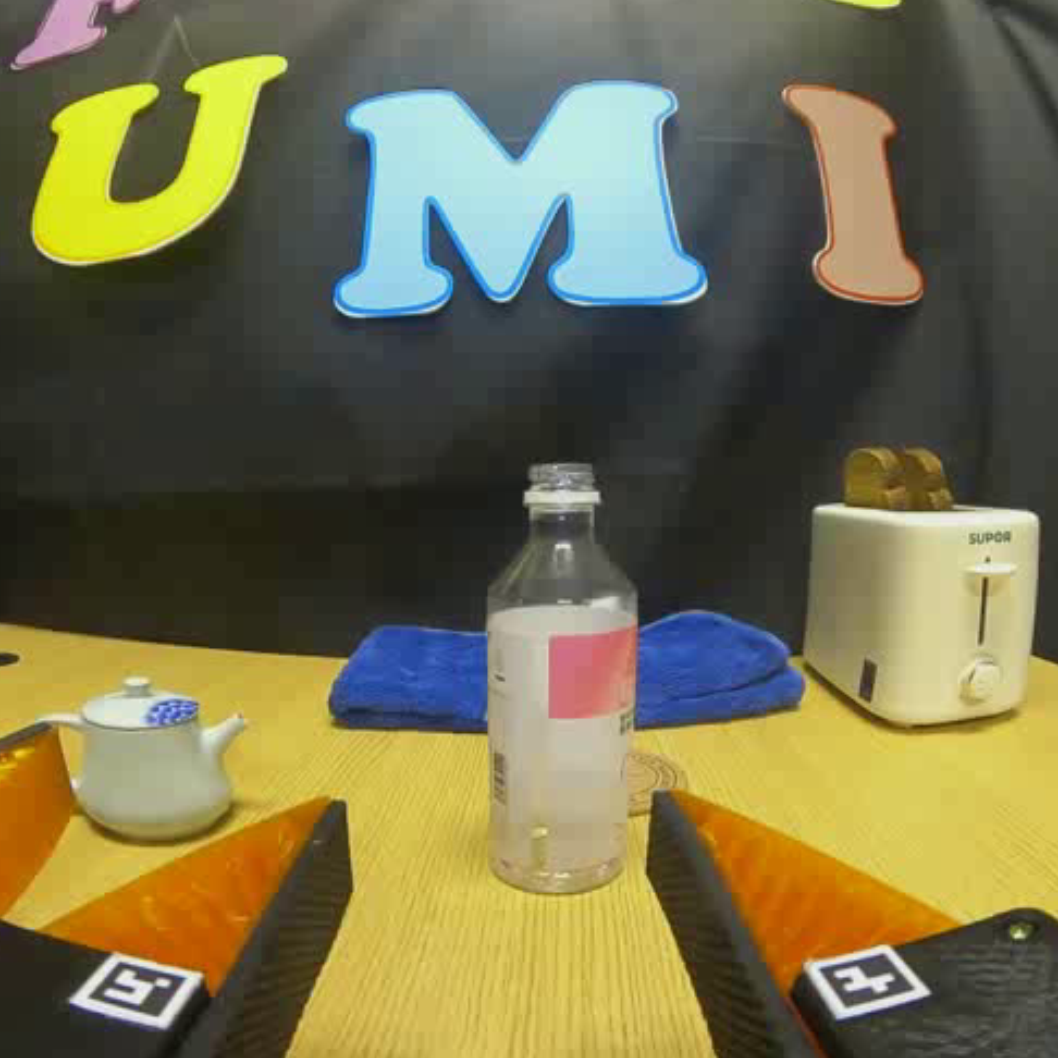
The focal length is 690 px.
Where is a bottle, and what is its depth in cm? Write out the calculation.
Pixel: (560, 597)
Opposite edges: (489, 677), (635, 680)
Size in the image = √((635 − 489)² + (680 − 677)²) = 146 px
Real size ≈ 5.3 cm
Depth = focal length × real size / size in the image = 690 × 5.3 / 146 = 25.0 cm
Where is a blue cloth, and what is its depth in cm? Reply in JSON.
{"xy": [715, 669], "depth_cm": 47.6}
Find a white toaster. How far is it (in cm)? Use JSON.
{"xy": [917, 575], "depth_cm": 37.9}
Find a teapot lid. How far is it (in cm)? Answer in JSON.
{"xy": [133, 706], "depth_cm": 28.2}
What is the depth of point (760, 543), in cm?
62.7
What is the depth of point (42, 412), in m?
0.632
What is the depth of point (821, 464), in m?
0.624
